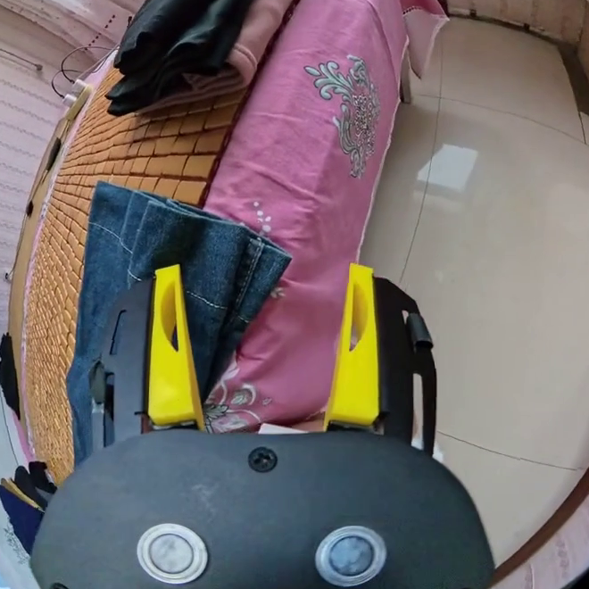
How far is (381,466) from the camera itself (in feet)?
0.159

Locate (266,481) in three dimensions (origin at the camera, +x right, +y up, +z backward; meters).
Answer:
(-0.005, -0.040, -0.045)

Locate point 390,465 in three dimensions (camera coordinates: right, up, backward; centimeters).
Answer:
(2.3, -3.9, -4.9)

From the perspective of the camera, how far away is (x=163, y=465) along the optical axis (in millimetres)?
44

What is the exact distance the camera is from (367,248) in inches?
30.26

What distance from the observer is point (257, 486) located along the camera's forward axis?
0.044 metres

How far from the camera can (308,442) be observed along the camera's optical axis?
52 mm

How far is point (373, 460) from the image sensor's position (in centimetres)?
4.9

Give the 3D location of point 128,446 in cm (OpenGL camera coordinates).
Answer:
(-3.7, -3.7, -4.5)

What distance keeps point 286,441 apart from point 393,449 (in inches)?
0.98

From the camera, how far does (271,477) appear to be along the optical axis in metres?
0.046

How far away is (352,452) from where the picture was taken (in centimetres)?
5.1

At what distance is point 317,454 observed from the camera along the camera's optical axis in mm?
50
